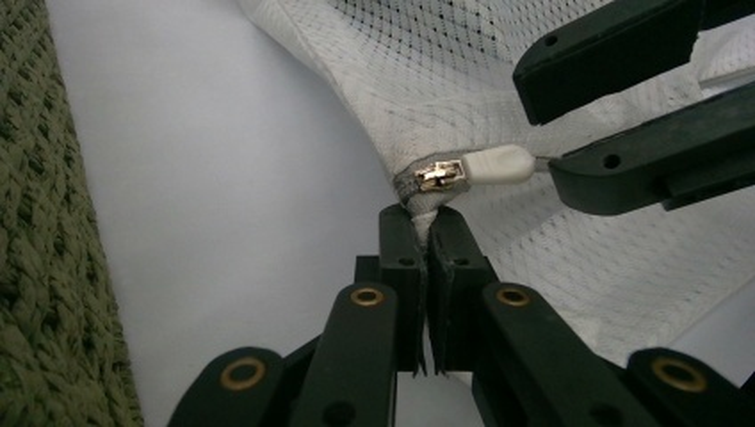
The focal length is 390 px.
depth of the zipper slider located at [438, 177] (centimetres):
8.5
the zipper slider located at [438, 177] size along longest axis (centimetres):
1.0
